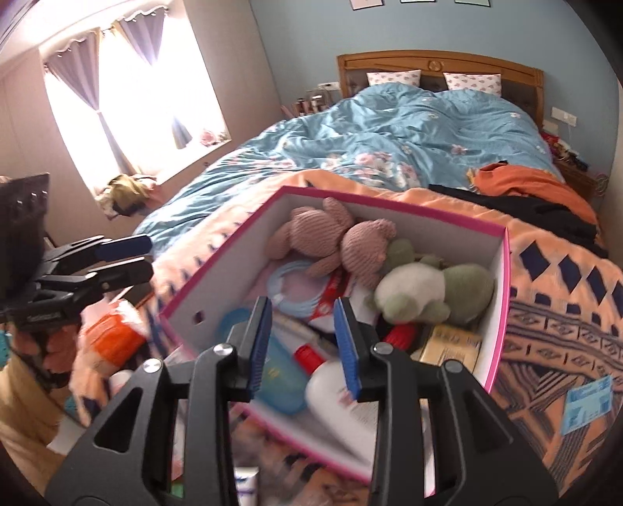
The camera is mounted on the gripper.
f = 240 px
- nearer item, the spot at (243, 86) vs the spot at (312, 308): the spot at (312, 308)
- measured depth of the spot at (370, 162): 0.7 m
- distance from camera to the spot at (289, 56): 2.0 m
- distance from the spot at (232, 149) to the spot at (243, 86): 0.7 m
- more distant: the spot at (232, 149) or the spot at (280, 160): the spot at (232, 149)
